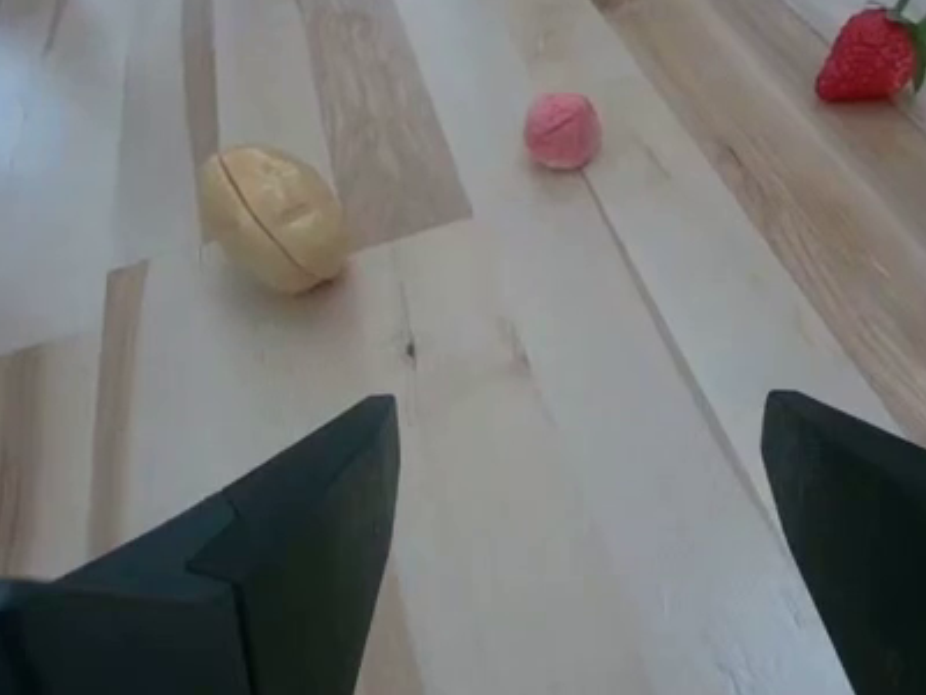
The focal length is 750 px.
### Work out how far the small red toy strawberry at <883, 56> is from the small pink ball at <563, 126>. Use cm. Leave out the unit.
11.9

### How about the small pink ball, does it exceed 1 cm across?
Yep.

